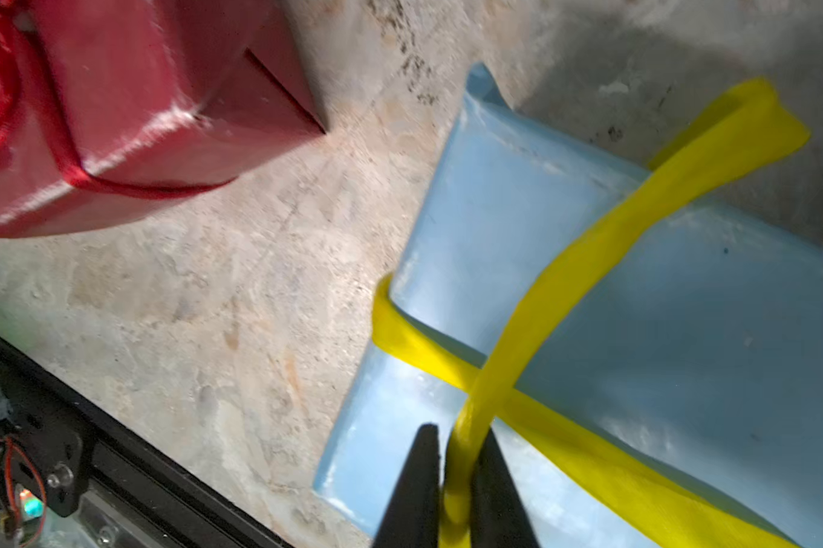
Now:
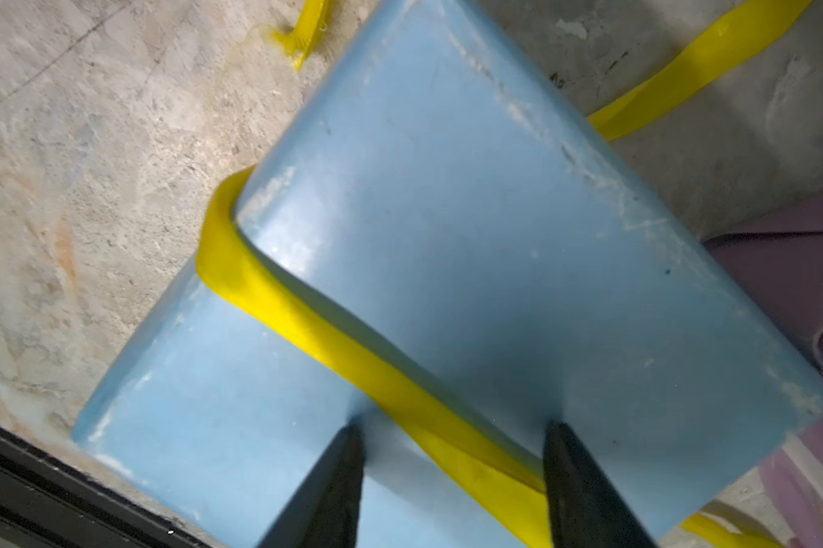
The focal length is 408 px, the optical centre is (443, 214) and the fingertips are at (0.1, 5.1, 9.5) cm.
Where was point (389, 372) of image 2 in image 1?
[512, 391]
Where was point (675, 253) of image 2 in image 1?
[727, 233]
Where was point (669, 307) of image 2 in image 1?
[741, 282]
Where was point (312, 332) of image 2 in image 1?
[451, 365]
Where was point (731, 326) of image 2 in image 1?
[822, 286]
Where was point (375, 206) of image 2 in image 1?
[474, 262]
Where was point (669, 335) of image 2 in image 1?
[755, 308]
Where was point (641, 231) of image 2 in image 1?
[685, 223]
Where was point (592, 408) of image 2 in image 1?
[711, 398]
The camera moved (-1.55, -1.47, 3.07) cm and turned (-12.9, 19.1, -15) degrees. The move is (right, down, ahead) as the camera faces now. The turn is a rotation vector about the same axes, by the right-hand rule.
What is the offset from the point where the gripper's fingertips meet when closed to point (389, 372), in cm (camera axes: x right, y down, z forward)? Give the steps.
In image 1: (512, 391)
Lens distortion: small
Without the rotation = (512, 391) rotated by (12.9, -19.1, 15) degrees = (341, 286)
Disparity in y = 286 - 372 = -86 px
Pixels from centre = 286 - 214 = 72 px
Depth = (focal length * move down - pixels from centre * move ahead) / disparity = (408 * (-1.47) - 72 * 3.07) / (-86) = (-599.76 - 221.04) / (-86) = -820.8 / (-86) = 9.5 cm
Right of the camera ≈ -1.3 cm
Down from the camera ≈ 3.5 cm
Offset = (right, down, depth) - fingertips = (-1.3, 3.5, 9.5) - (0.1, 5.1, 9.5) = (-1.4, -1.6, 0.0) cm
Between the fingers? maybe
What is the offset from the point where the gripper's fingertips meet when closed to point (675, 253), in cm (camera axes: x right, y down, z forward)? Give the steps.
In image 1: (727, 233)
Lens distortion: small
Without the rotation = (727, 233) rotated by (12.9, -19.1, 15) degrees = (558, 191)
Disparity in x = 558 - 675 = -117 px
Pixels from centre = 558 - 443 = 115 px
Depth = (focal length * move right - pixels from centre * move ahead) / disparity = (408 * (-1.55) - 115 * 3.07) / (-117) = (-632.4 - 353.05) / (-117) = -985.45 / (-117) = 8.4 cm
Right of the camera = (x - centre x) * depth / focal length = (675 - 443) * 8.4 / 408 = 4.8 cm
Down from the camera = (y - centre y) * depth / focal length = (253 - 214) * 8.4 / 408 = 0.8 cm
Offset = (right, down, depth) - fingertips = (4.8, 0.8, 8.4) - (0.1, 5.1, 9.5) = (4.7, -4.3, -1.1) cm
Between the fingers? no
